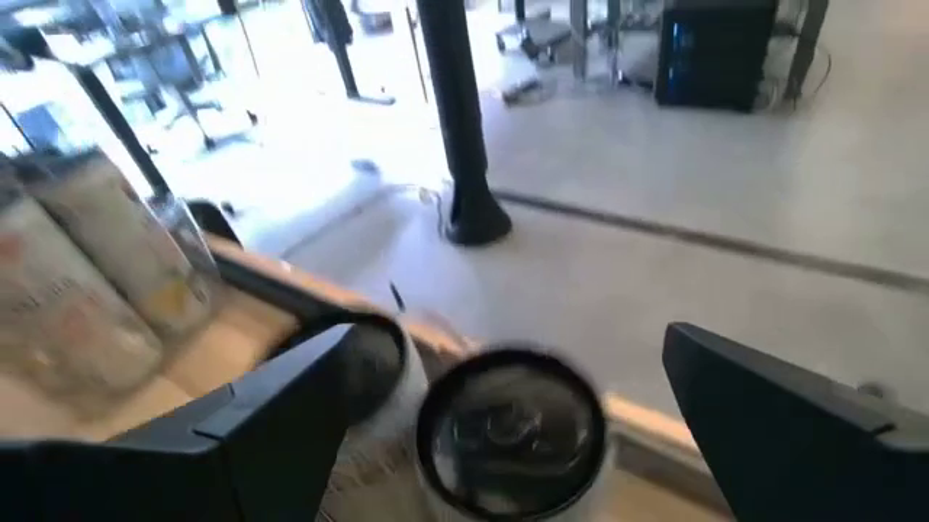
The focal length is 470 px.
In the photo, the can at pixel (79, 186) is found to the left of the gripper.
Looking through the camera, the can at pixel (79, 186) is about 0.314 m away.
